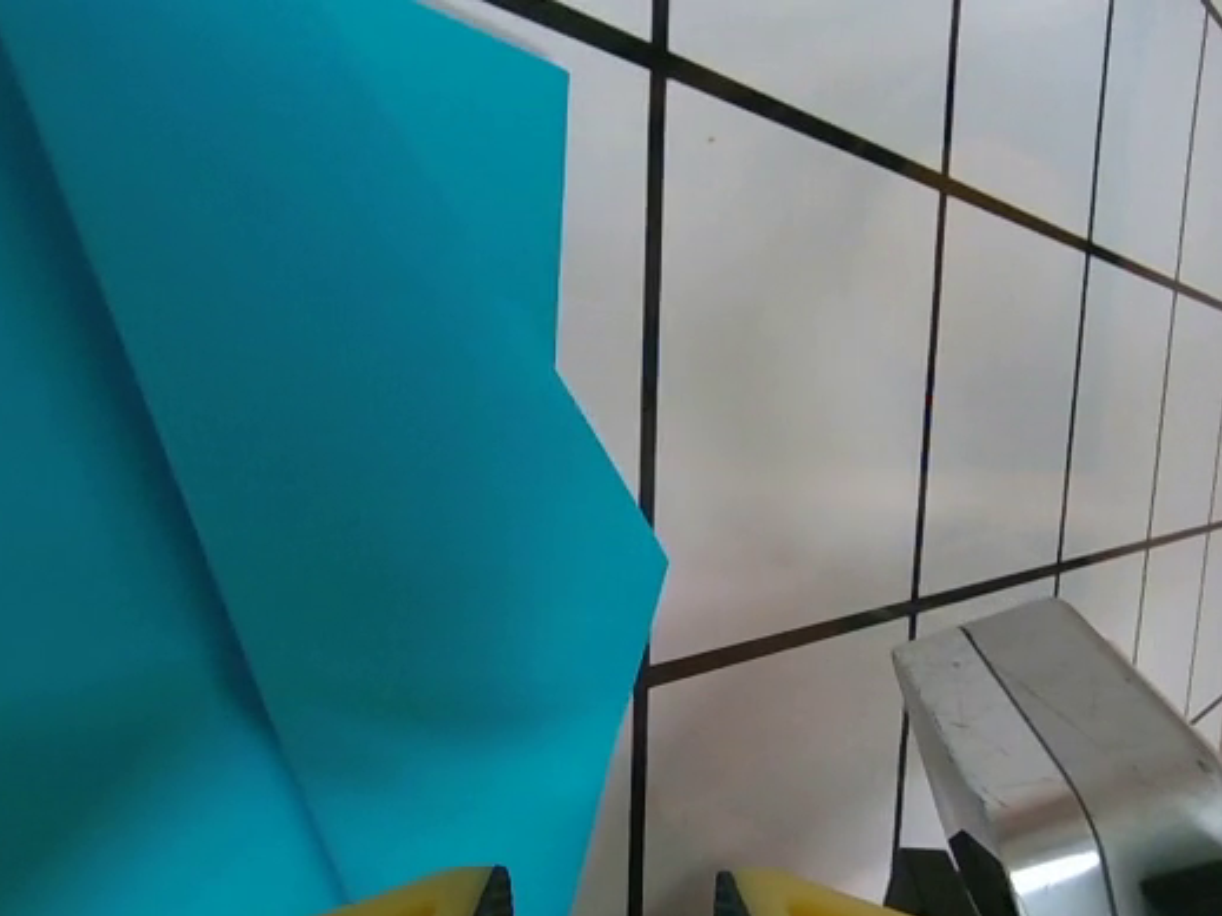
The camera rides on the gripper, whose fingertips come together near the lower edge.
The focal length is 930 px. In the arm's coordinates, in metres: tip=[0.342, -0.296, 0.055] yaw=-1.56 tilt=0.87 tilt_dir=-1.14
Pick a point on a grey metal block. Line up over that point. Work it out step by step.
Grey metal block: pixel (1053, 754)
Going straight down, the gripper lands at: (375, 797)
Gap right in the image ≈ 0.036 m
Gap up in the image ≈ 0.015 m
Image right, in the arm's axes = (cos(yaw), sin(yaw)) = (cos(-1.56), sin(-1.56)) = (0.011, -1.000)
Image up, in the arm's axes = (-sin(yaw), cos(yaw)) = (1.000, 0.011)
Move = gap right * image right + gap up * image up = 0.036 * (0.011, -1.000) + 0.015 * (1.000, 0.011) = (0.015, -0.036) m
Goal = tip + move = (0.342, -0.296) + (0.015, -0.036) = (0.357, -0.332) m
Length of the move = sqrt(0.015^2 + (-0.036)^2) = 0.039 m
Lined up to begin with (within 0.02 m)? 0.039 >= 0.02, so no
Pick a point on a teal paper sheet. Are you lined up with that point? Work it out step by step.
Teal paper sheet: pixel (206, 472)
Going straight down, the gripper lands at: (375, 797)
Gap right in the image ≈ -0.020 m
Gap up in the image ≈ 0.044 m
Image right, in the arm's axes = (cos(yaw), sin(yaw)) = (cos(-1.56), sin(-1.56)) = (0.011, -1.000)
Image up, in the arm's axes = (-sin(yaw), cos(yaw)) = (1.000, 0.011)
Move = gap right * image right + gap up * image up = -0.020 * (0.011, -1.000) + 0.044 * (1.000, 0.011) = (0.044, 0.020) m
Goal = tip + move = (0.342, -0.296) + (0.044, 0.020) = (0.386, -0.276) m
Length of the move = sqrt(0.044^2 + 0.020^2) = 0.048 m
Lined up (within 0.02 m)? 0.048 >= 0.02, so no
